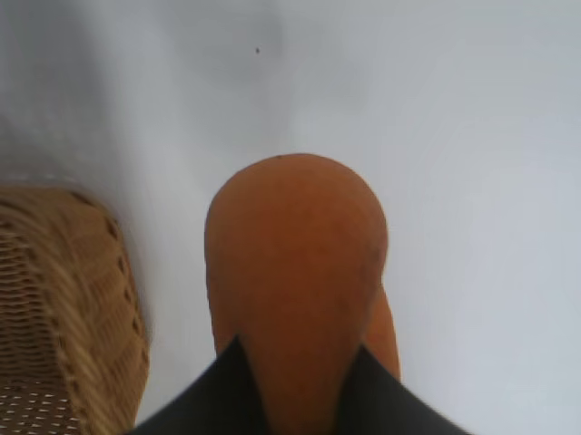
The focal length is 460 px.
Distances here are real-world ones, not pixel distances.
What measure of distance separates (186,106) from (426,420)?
222 millimetres

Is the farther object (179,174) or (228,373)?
(179,174)

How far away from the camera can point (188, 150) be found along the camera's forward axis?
265 millimetres

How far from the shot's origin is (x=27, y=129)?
0.28 metres

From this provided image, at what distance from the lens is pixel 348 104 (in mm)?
242

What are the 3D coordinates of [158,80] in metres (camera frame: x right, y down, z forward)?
(-0.074, -0.070, 0.256)

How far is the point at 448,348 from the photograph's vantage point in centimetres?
27.0

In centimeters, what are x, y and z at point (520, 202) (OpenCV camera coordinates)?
(11.7, -0.2, 24.2)

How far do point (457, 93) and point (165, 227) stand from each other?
17.9 centimetres

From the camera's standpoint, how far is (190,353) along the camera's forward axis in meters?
0.30

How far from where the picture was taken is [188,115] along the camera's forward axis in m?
0.26

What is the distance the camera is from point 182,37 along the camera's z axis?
247 mm

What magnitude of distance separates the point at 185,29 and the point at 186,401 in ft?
0.71

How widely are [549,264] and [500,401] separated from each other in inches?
3.42

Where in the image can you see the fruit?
(295,273)

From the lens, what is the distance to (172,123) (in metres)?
0.26

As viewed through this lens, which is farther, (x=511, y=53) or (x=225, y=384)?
(x=511, y=53)

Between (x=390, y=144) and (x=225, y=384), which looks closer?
(x=225, y=384)
